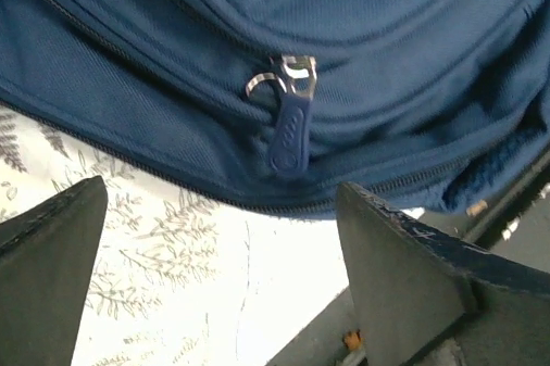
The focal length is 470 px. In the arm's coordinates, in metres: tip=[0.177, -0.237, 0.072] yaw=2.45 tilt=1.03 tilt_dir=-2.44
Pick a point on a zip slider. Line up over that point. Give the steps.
Zip slider: at (288, 151)
Going straight down, the gripper lands at: (203, 193)
Offset right in the picture ≈ 0.022 m
Offset up in the picture ≈ 0.012 m
Picture right, in the arm's axes = (cos(yaw), sin(yaw)) = (cos(2.45), sin(2.45)) = (-0.770, 0.638)
Picture up, in the arm's axes = (-sin(yaw), cos(yaw)) = (-0.638, -0.770)
Move = offset right · picture right + offset up · picture up = 0.022 · (-0.770, 0.638) + 0.012 · (-0.638, -0.770) = (-0.025, 0.005) m
New position = tip + move = (0.177, -0.237) + (-0.025, 0.005) = (0.152, -0.232) m
Distance to move = √((-0.025)² + 0.005²) = 0.025 m
Lined up before moving (within 0.02 m)? 0.025 ≥ 0.02, so no
